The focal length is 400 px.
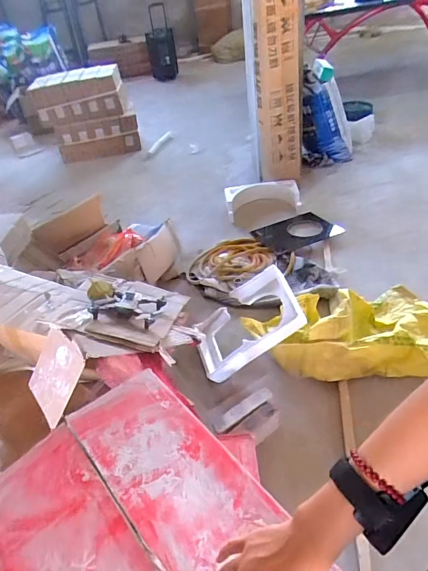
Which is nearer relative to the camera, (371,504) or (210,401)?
(371,504)

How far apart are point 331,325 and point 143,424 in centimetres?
109.3

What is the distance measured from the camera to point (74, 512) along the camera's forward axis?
52.3 centimetres

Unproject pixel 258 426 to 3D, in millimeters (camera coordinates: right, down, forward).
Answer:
(151, 474, 1363)

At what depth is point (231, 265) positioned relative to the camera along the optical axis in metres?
2.10

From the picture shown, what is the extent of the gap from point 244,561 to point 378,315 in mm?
1521

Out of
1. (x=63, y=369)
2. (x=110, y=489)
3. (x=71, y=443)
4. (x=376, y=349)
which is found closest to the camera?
(x=110, y=489)

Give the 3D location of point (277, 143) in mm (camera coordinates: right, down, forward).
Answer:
(397, -894, 2540)

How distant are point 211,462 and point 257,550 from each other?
0.18 meters

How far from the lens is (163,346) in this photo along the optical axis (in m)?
1.19

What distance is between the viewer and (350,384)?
1.55 m

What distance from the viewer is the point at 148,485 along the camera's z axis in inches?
21.49

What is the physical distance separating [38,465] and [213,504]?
0.839 feet

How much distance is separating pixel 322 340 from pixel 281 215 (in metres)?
1.14

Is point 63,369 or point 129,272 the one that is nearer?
point 63,369

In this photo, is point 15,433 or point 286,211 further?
point 286,211

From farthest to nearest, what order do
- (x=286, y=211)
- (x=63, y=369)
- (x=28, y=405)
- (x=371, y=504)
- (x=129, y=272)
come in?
(x=286, y=211) > (x=129, y=272) > (x=28, y=405) > (x=63, y=369) > (x=371, y=504)

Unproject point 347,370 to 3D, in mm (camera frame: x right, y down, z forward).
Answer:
(508, 325, 1544)

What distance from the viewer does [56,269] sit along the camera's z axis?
6.501 ft

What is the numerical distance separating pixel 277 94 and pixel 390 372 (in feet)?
5.48

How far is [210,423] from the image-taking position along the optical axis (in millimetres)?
1399

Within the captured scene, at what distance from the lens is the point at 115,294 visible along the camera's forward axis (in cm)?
137.3

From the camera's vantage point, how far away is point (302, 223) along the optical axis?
2.43m
